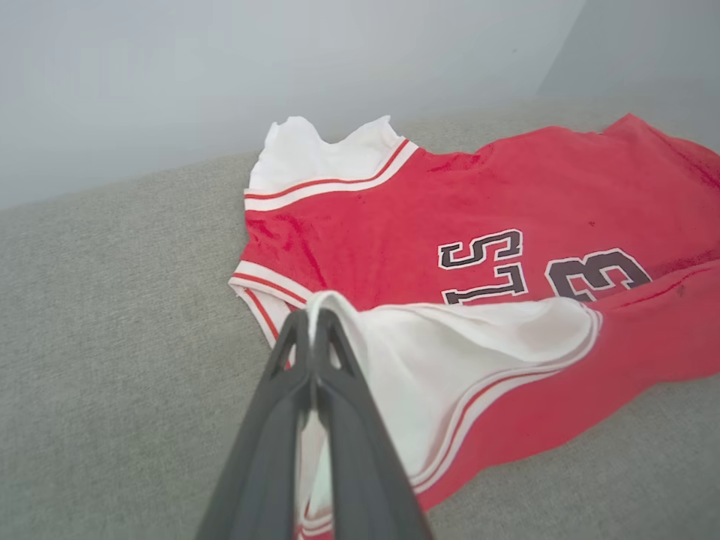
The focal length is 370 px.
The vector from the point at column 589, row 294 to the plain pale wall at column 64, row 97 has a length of 516 millimetres.
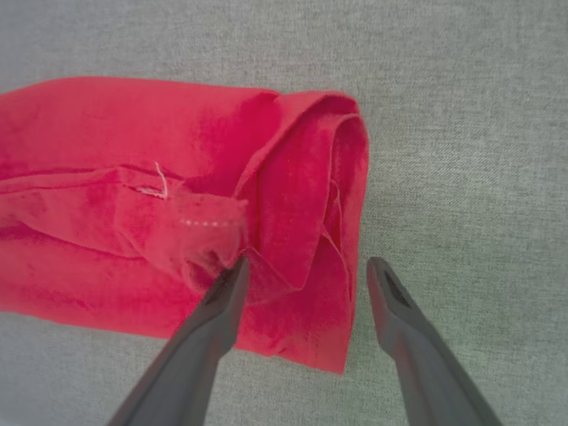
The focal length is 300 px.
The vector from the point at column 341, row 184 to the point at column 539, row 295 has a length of 93 millimetres.
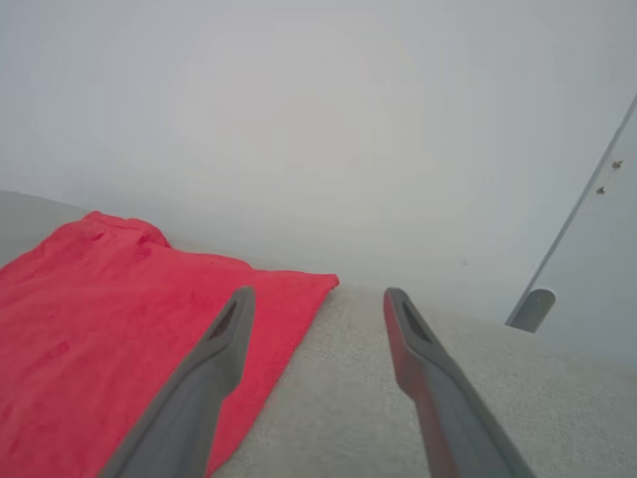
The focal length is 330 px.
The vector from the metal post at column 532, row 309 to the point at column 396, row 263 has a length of 253 millimetres.
